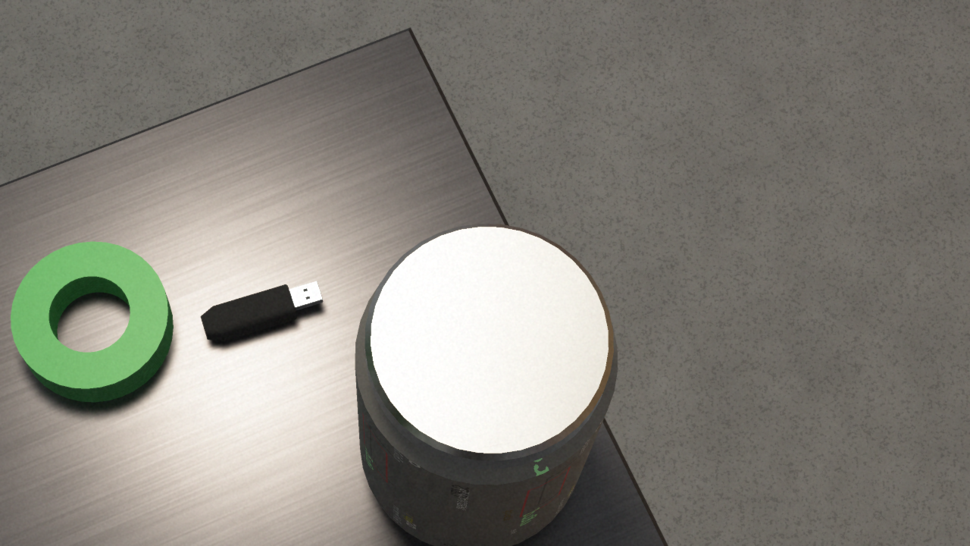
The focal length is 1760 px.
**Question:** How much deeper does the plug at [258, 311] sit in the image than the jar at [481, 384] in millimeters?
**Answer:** I'd say 138 mm.

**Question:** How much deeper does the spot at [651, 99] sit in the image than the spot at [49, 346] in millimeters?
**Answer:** I'd say 931 mm.

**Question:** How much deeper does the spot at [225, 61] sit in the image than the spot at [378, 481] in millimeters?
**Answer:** I'd say 959 mm.

